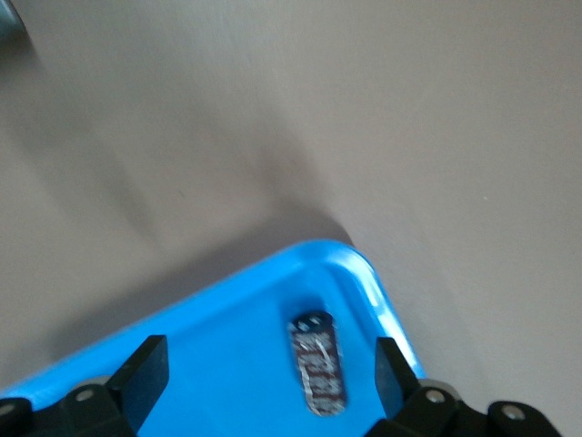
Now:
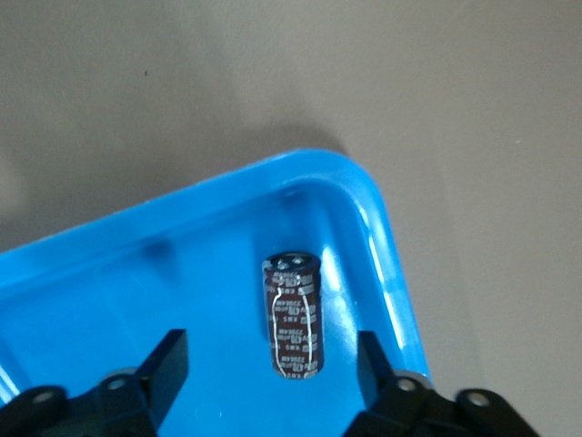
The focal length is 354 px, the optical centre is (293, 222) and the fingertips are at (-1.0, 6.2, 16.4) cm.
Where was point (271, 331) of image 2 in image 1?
[301, 379]
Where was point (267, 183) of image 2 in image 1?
[283, 267]
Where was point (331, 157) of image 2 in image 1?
[329, 244]
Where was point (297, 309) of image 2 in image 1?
[319, 360]
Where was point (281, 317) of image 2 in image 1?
[307, 368]
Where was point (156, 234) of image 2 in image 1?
[204, 315]
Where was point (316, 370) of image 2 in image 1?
[343, 408]
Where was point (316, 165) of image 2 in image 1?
[317, 250]
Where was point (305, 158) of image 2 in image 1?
[308, 246]
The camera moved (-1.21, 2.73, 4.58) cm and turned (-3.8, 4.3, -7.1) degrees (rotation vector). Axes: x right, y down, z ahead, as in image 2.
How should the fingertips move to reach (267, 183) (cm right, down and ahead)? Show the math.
In image 1: (283, 267)
Lens distortion: small
Without the rotation = (283, 267) rotated by (3.8, -4.3, 7.1) degrees = (252, 240)
Parallax in y = 240 − 183 = 57 px
Pixels from centre = 240 − 222 = 18 px
Depth = (focal length × move down − pixels from centre × move ahead) / parallax = (354 × 2.73 − 18 × 4.58) / 57 = (966.42 − 82.44) / 57 = 883.98 / 57 = 15.5 cm
Right of the camera = (x − centre x) × depth / focal length = (267 − 293) × 15.5 / 354 = -1.1 cm
Down from the camera = (y − centre y) × depth / focal length = (183 − 222) × 15.5 / 354 = -1.7 cm
Offset = (right, down, depth) − fingertips = (-1.1, -1.7, 15.5) − (-1.0, 6.2, 16.4) = (-0.1, -7.9, -0.9) cm
Between the fingers? no
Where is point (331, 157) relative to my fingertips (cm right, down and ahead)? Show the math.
In image 1: (329, 244)
Lens distortion: small
Without the rotation = (329, 244) rotated by (3.8, -4.3, 7.1) degrees = (301, 223)
Parallax in y = 223 − 157 = 66 px
Pixels from centre = 223 − 222 = 1 px
Depth = (focal length × move down − pixels from centre × move ahead) / parallax = (354 × 2.73 − 1 × 4.58) / 66 = (966.42 − 4.58) / 66 = 961.84 / 66 = 14.6 cm
Right of the camera = (x − centre x) × depth / focal length = (331 − 293) × 14.6 / 354 = 1.6 cm
Down from the camera = (y − centre y) × depth / focal length = (157 − 222) × 14.6 / 354 = -2.7 cm
Offset = (right, down, depth) − fingertips = (1.6, -2.7, 14.6) − (-1.0, 6.2, 16.4) = (2.6, -8.9, -1.8) cm
Between the fingers? no
